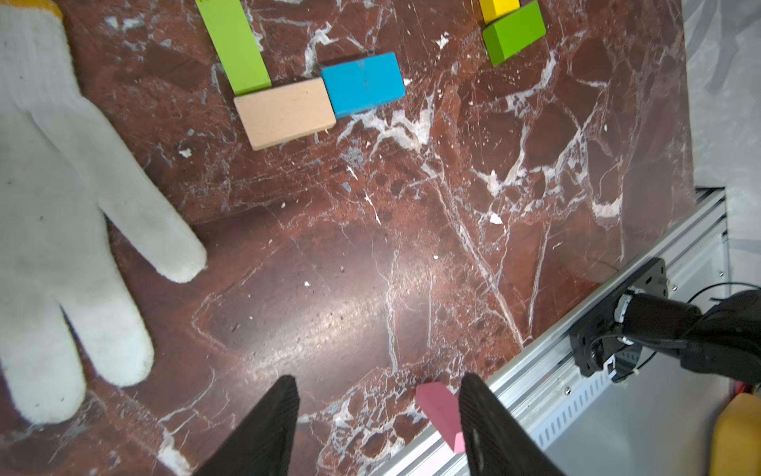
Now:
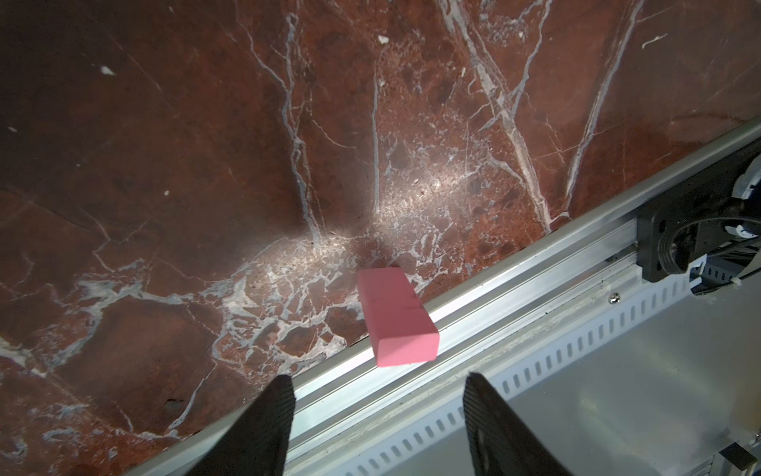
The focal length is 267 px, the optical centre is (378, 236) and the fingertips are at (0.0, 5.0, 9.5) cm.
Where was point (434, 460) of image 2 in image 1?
out of view
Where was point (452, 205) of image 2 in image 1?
[469, 338]
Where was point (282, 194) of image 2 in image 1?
[379, 341]
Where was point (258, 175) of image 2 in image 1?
[368, 331]
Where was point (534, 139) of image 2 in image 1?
[509, 297]
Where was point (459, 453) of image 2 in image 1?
out of view
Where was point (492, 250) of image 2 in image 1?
[492, 363]
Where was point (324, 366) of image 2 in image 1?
[390, 464]
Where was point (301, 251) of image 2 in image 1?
[385, 376]
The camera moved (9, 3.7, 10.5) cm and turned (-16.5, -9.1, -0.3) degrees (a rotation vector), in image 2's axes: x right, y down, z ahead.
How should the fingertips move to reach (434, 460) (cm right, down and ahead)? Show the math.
Match in image 1: out of view, so can't triangulate
Estimated depth ≈ 25.1 cm
Right of the camera ≈ 5.3 cm
Down from the camera ≈ 19.7 cm
Offset = (right, down, depth) - fingertips = (5.3, 19.7, 25.1) - (0.0, 5.0, 9.5) = (5.3, 14.7, 15.6) cm
Would closing now pinch that exact spot? no
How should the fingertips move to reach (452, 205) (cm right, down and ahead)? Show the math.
Match in image 1: (469, 338)
Lens distortion: small
With the camera's turn undone = (469, 338) rotated by (16.5, 9.1, 0.3) degrees = (511, 261)
Disparity in x = 511 - 452 = 59 px
Pixels from centre = 511 - 378 = 133 px
Depth = (focal length × move right - pixels from centre × move ahead) / disparity = (267 × 9 - 133 × 10.5) / 59 = (2403 - 1396.5) / 59 = 1006.5 / 59 = 17.1 cm
Right of the camera = (x - centre x) × depth / focal length = (452 - 378) × 17.1 / 267 = 4.7 cm
Down from the camera = (y - centre y) × depth / focal length = (205 - 236) × 17.1 / 267 = -2.0 cm
Offset = (right, down, depth) - fingertips = (4.7, -2.0, 17.1) - (0.0, 5.0, 9.5) = (4.7, -7.0, 7.6) cm
Would closing now pinch that exact spot? no
